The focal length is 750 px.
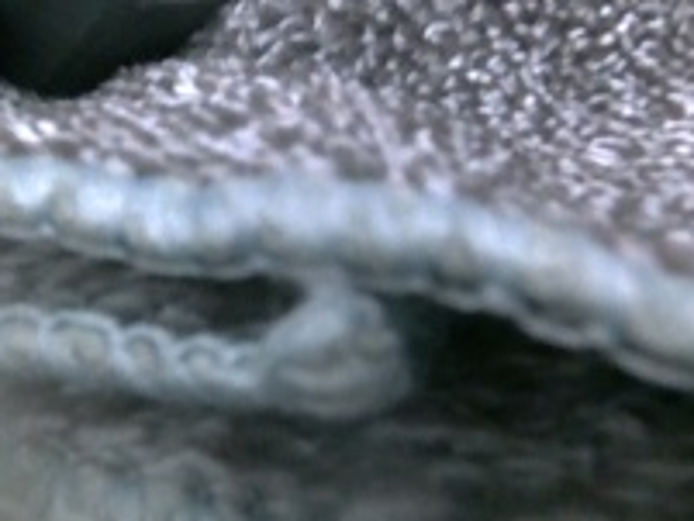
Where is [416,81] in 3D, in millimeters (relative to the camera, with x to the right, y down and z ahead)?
(7, -18, 75)

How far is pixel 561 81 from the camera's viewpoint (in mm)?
86

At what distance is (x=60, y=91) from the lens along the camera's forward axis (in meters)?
0.066

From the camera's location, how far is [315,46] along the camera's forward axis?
7.0 centimetres

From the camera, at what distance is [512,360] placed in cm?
6.6

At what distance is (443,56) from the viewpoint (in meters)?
0.077

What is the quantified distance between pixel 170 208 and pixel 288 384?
0.052 ft

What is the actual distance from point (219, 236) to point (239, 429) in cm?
2.0

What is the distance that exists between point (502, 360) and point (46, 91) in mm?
47

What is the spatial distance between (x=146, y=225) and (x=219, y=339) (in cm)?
1.3

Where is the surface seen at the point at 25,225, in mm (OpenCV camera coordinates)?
(-19, -2, 44)

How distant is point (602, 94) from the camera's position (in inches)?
3.45

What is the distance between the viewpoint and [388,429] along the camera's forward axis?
6.2 centimetres

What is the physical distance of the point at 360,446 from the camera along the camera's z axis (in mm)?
61

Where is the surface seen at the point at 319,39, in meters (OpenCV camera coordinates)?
(-0.003, -0.021, 0.070)

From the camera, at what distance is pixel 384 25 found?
73mm
